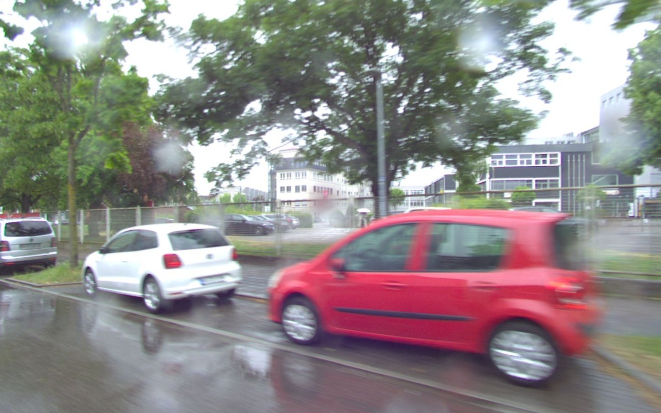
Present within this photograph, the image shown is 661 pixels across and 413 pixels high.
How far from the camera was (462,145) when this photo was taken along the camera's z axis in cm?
1649

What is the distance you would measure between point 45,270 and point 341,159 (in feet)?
35.6

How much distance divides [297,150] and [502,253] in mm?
11514

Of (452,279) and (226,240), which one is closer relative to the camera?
(452,279)

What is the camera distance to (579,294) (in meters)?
4.07

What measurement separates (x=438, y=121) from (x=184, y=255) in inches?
409

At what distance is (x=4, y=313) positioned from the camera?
12.2 metres

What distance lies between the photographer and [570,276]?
419 cm

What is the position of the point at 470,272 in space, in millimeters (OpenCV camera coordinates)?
(1326, 612, 4450)

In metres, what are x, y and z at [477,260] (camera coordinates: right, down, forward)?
(1.41, 0.50, 4.52)

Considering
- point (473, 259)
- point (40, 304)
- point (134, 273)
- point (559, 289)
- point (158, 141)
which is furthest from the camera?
point (158, 141)

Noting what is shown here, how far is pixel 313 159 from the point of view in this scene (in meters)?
15.6

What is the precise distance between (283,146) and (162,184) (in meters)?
9.39

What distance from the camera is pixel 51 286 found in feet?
33.6

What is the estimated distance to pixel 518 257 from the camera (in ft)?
14.1

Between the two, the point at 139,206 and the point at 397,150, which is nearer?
the point at 397,150

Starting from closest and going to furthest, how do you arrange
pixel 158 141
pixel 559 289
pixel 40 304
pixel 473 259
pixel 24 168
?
1. pixel 559 289
2. pixel 473 259
3. pixel 40 304
4. pixel 158 141
5. pixel 24 168

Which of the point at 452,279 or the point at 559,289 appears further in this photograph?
the point at 452,279

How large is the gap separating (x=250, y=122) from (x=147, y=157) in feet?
31.8

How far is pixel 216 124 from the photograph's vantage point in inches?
464

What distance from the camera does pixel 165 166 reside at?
22.1 meters

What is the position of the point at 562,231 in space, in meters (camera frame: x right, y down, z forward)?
(2.05, 0.21, 4.22)

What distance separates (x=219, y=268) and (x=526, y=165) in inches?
2853
